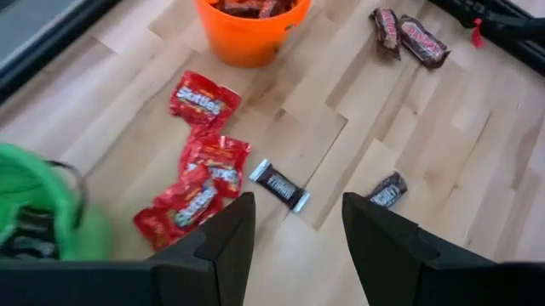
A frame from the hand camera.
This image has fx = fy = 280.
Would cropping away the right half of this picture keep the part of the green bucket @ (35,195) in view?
Yes

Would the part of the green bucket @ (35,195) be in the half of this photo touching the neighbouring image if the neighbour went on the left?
Yes

